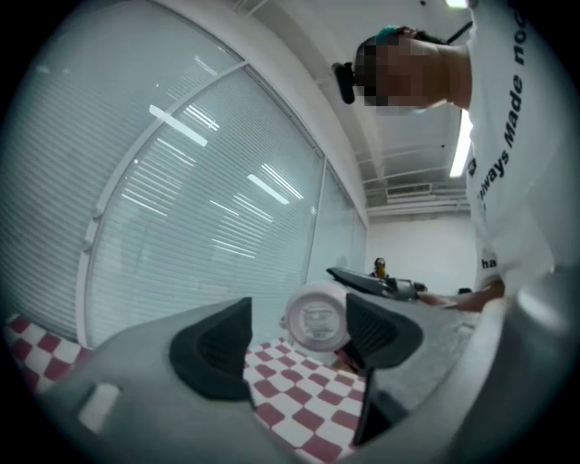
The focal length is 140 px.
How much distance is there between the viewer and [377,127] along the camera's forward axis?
5.286 ft

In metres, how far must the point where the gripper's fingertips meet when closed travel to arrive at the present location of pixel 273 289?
0.675

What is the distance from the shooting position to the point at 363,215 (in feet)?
8.325

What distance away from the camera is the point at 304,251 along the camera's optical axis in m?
0.943

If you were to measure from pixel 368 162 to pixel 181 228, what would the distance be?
3.000 m

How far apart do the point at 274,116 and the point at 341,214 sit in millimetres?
1187

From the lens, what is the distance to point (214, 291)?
473 mm

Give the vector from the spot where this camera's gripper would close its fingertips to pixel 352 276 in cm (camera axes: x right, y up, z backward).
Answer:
(7.3, -1.3, -7.2)

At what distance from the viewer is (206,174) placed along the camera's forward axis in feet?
1.530

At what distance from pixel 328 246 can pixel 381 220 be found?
2.370 m

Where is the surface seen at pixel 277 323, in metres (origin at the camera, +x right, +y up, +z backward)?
(-0.103, -0.547, -0.710)

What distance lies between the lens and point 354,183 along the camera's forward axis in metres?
2.087

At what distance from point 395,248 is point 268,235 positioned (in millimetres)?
2834

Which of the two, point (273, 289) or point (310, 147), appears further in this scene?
point (310, 147)

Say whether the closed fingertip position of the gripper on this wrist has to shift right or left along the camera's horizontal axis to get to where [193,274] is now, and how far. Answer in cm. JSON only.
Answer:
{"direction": "left", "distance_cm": 38.0}

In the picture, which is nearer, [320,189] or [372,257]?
[320,189]

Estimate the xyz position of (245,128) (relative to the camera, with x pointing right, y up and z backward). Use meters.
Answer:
(-0.266, 0.543, -0.601)

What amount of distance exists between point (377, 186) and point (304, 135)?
7.801 feet

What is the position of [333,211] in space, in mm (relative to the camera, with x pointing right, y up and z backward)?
(385, 192, -1357)

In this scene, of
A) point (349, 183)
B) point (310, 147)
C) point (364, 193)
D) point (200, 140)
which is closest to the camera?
point (200, 140)

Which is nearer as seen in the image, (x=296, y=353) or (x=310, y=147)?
(x=296, y=353)

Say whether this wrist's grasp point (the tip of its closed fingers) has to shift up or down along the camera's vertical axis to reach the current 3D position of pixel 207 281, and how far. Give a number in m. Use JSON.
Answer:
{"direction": "down", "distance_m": 0.144}

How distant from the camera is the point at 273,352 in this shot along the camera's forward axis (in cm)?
53.5

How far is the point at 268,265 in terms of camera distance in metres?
0.701

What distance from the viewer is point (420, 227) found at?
2296 mm

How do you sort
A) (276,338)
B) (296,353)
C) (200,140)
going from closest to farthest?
(200,140)
(296,353)
(276,338)

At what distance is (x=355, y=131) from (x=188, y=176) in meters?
2.524
